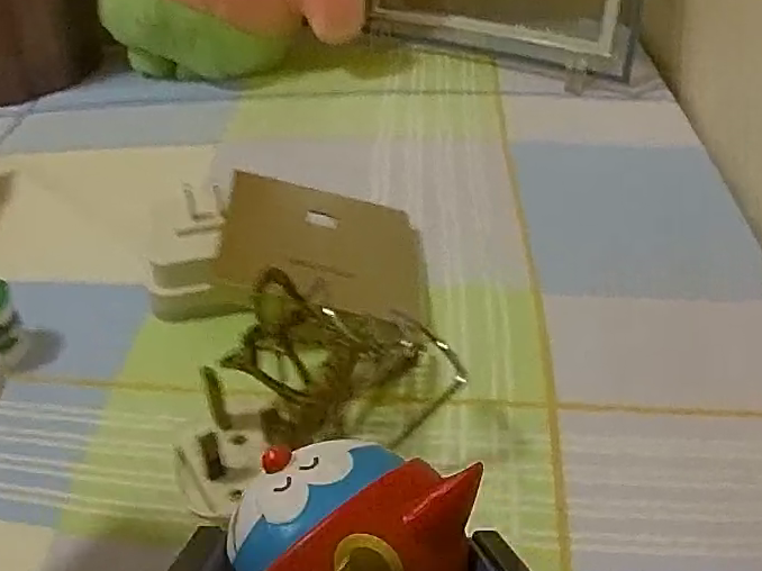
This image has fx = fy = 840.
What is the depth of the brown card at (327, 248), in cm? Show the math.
Physical size ≈ 9.0 cm
Edge pixels: (223, 226), (423, 269)
Size in the image = √((423 − 223)² + (269 − 226)²) = 205 px
Depth = focal length × physical size / size in the image = 840 × 9.0 / 205 = 36.9 cm
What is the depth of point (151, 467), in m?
0.300
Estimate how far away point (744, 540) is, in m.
0.251
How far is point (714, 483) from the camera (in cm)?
27.1
